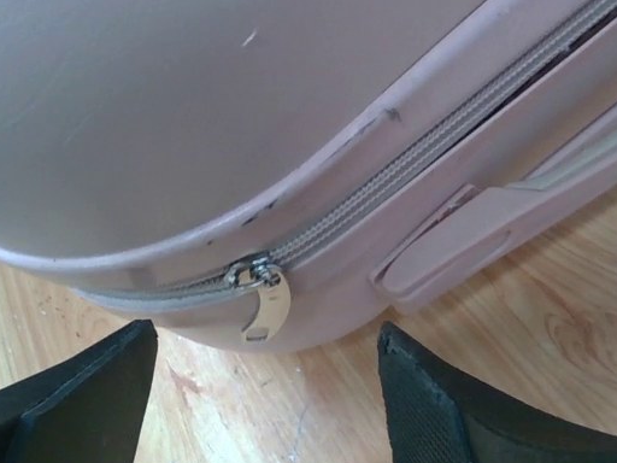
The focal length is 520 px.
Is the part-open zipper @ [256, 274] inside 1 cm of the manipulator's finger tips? no
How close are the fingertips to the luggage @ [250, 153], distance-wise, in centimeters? roughly 6 cm
